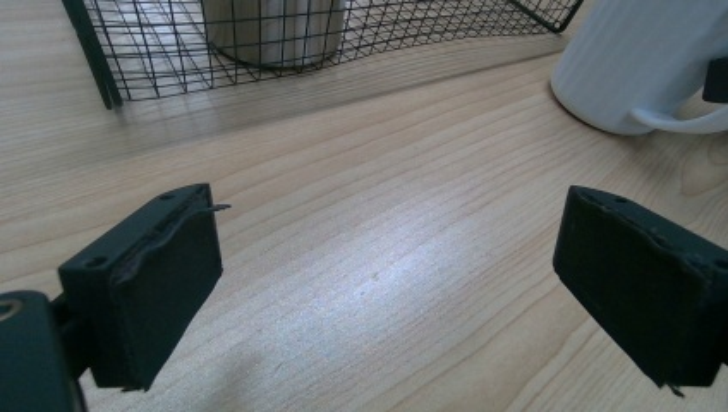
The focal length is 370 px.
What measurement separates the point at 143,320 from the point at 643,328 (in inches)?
3.66

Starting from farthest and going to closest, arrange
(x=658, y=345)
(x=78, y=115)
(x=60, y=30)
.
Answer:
(x=60, y=30) → (x=78, y=115) → (x=658, y=345)

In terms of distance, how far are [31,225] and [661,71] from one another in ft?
1.051

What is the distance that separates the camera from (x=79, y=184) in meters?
0.157

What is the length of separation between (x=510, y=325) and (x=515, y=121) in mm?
144

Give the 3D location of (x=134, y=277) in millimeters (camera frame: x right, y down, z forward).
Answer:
(-39, 12, 62)

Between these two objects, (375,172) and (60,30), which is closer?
(375,172)

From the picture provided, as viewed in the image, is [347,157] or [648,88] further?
[648,88]

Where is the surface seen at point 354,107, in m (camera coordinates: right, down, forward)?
(-0.006, -0.059, 0.221)

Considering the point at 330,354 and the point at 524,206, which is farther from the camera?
the point at 524,206

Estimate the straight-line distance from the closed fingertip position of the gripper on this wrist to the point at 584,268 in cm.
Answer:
5.0

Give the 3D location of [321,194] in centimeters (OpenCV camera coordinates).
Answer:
(-2.0, -0.5, 17.6)

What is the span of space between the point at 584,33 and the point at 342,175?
0.189 m

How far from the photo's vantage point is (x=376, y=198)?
0.594ft

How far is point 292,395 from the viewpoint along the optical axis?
122mm

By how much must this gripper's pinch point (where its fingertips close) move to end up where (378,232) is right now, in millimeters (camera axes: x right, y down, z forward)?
(-3, 10, 57)

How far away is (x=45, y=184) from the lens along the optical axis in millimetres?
154

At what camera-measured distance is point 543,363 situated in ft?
0.473

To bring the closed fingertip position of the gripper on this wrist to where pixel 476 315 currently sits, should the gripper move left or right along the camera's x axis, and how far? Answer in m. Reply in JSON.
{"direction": "right", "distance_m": 0.036}

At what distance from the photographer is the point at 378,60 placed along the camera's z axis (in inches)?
10.13

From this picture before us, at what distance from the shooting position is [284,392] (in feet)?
0.402

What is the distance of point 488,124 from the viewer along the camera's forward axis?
23.5 centimetres

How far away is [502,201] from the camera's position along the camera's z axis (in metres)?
0.195

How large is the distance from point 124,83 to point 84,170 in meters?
0.060

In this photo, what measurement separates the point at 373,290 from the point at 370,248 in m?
0.020

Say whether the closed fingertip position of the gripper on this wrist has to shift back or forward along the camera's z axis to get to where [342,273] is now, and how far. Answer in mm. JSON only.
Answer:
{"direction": "forward", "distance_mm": 41}

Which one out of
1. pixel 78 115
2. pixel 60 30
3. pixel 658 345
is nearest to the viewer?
pixel 658 345
